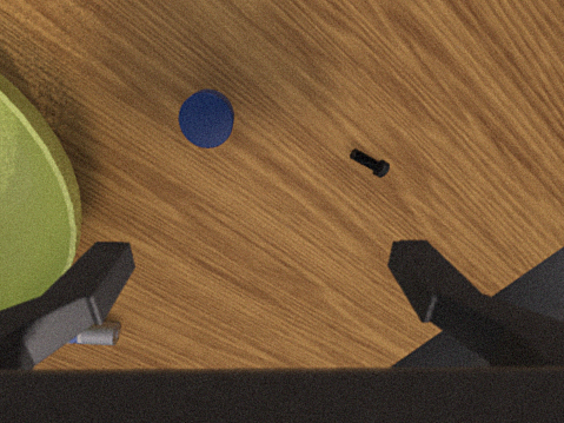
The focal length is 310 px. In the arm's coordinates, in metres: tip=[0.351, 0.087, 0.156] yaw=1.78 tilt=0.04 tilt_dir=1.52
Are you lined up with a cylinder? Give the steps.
Cylinder: pixel (206, 118)
Spot straight below the gripper: (254, 150)
Offset right in the image ≈ -0.029 m
Offset up in the image ≈ 0.026 m
Image right, in the arm's axes = (cos(yaw), sin(yaw)) = (cos(1.78), sin(1.78)) = (-0.208, 0.978)
Image up, in the arm's axes = (-sin(yaw), cos(yaw)) = (-0.978, -0.208)
Move = offset right × image right + offset up × image up = -0.029 × (-0.208, 0.978) + 0.026 × (-0.978, -0.208) = (-0.019, -0.034) m
Goal = tip + move = (0.351, 0.087) + (-0.019, -0.034) = (0.332, 0.053) m
Distance to move = √((-0.019)² + (-0.034)²) = 0.039 m
Lined up (within 0.02 m)? 0.039 ≥ 0.02, so no
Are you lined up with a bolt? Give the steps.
Bolt: pixel (371, 163)
Spot straight below the gripper: (254, 150)
Offset right in the image ≈ 0.083 m
Offset up in the image ≈ -0.008 m
Image right, in the arm's axes = (cos(yaw), sin(yaw)) = (cos(1.78), sin(1.78)) = (-0.208, 0.978)
Image up, in the arm's axes = (-sin(yaw), cos(yaw)) = (-0.978, -0.208)
Move = offset right × image right + offset up × image up = 0.083 × (-0.208, 0.978) + (-0.008) × (-0.978, -0.208) = (-0.009, 0.083) m
Goal = tip + move = (0.351, 0.087) + (-0.009, 0.083) = (0.342, 0.170) m
Distance to move = √((-0.009)² + 0.083²) = 0.083 m
Lined up (within 0.02 m)? 0.083 ≥ 0.02, so no
